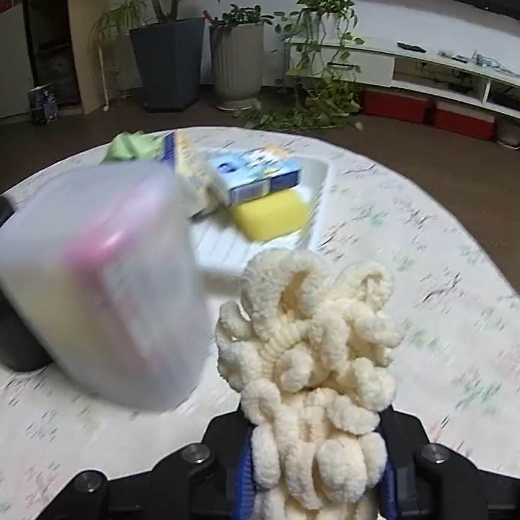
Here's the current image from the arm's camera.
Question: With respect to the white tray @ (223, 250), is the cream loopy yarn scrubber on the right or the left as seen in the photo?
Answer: right

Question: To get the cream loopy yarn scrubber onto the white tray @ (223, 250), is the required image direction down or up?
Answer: up

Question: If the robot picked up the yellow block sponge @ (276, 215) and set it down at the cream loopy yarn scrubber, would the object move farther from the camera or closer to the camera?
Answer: closer

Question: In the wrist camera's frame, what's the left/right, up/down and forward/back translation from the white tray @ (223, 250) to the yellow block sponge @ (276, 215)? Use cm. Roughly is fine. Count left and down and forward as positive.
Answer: -5, -3, +0

